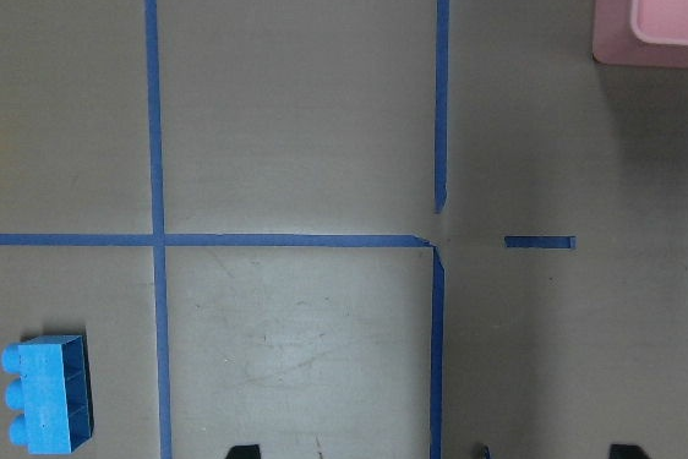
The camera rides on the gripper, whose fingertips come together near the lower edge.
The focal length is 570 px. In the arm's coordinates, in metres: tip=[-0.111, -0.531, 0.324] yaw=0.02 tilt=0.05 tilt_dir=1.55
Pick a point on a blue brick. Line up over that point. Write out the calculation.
Blue brick: at (49, 392)
Where the gripper would land: (411, 292)
Gap right in the picture ≈ -0.302 m
Gap up in the picture ≈ -0.074 m
Picture right, in the arm's axes = (cos(yaw), sin(yaw)) = (cos(0.02), sin(0.02)) = (1.000, 0.020)
Picture up, in the arm's axes = (-sin(yaw), cos(yaw)) = (-0.020, 1.000)
Move = gap right · picture right + gap up · picture up = -0.302 · (1.000, 0.020) + (-0.074) · (-0.020, 1.000) = (-0.301, -0.080) m
Target = tip + move = (-0.111, -0.531) + (-0.301, -0.080) = (-0.412, -0.611) m
Distance to move = √((-0.301)² + (-0.080)²) = 0.311 m
Lined up before moving (within 0.02 m)? 0.311 ≥ 0.02, so no
